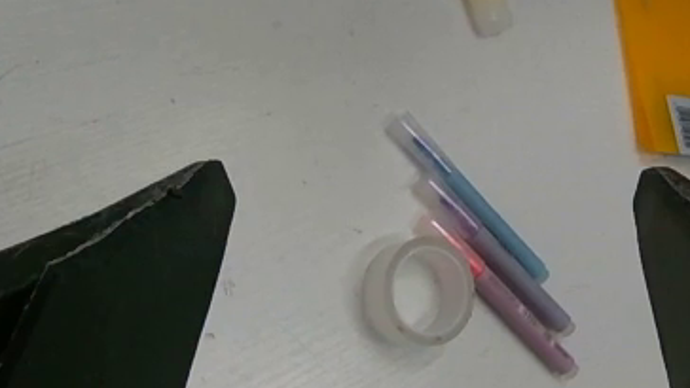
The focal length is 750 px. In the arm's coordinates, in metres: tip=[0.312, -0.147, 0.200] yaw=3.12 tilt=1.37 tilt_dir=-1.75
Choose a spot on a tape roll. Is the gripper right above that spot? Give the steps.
Tape roll: pixel (446, 265)
Spot straight below the gripper: (148, 300)
Offset right in the picture ≈ 0.133 m
Offset up in the picture ≈ 0.030 m
Picture right, in the arm's axes = (cos(yaw), sin(yaw)) = (cos(3.12), sin(3.12)) = (-1.000, 0.022)
Picture up, in the arm's axes = (-sin(yaw), cos(yaw)) = (-0.022, -1.000)
Move = offset right × picture right + offset up × picture up = 0.133 × (-1.000, 0.022) + 0.030 × (-0.022, -1.000) = (-0.134, -0.027) m
New position = tip + move = (0.312, -0.147) + (-0.134, -0.027) = (0.178, -0.174) m
Length of the move = √((-0.134)² + (-0.027)²) = 0.137 m
Lined up (within 0.02 m)? 0.137 ≥ 0.02, so no
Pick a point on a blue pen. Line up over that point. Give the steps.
Blue pen: pixel (404, 129)
Spot straight below the gripper: (148, 300)
Offset right in the picture ≈ 0.109 m
Offset up in the picture ≈ 0.095 m
Picture right, in the arm's axes = (cos(yaw), sin(yaw)) = (cos(3.12), sin(3.12)) = (-1.000, 0.022)
Picture up, in the arm's axes = (-sin(yaw), cos(yaw)) = (-0.022, -1.000)
Move = offset right × picture right + offset up × picture up = 0.109 × (-1.000, 0.022) + 0.095 × (-0.022, -1.000) = (-0.111, -0.093) m
New position = tip + move = (0.312, -0.147) + (-0.111, -0.093) = (0.201, -0.240) m
Length of the move = √((-0.111)² + (-0.093)²) = 0.145 m
Lined up before the move (within 0.02 m)? 0.145 ≥ 0.02, so no
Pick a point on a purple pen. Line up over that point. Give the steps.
Purple pen: pixel (472, 231)
Spot straight below the gripper: (148, 300)
Offset right in the picture ≈ 0.151 m
Offset up in the picture ≈ 0.049 m
Picture right, in the arm's axes = (cos(yaw), sin(yaw)) = (cos(3.12), sin(3.12)) = (-1.000, 0.022)
Picture up, in the arm's axes = (-sin(yaw), cos(yaw)) = (-0.022, -1.000)
Move = offset right × picture right + offset up × picture up = 0.151 × (-1.000, 0.022) + 0.049 × (-0.022, -1.000) = (-0.152, -0.046) m
New position = tip + move = (0.312, -0.147) + (-0.152, -0.046) = (0.160, -0.193) m
Length of the move = √((-0.152)² + (-0.046)²) = 0.159 m
Lined up before the move (within 0.02 m)? 0.159 ≥ 0.02, so no
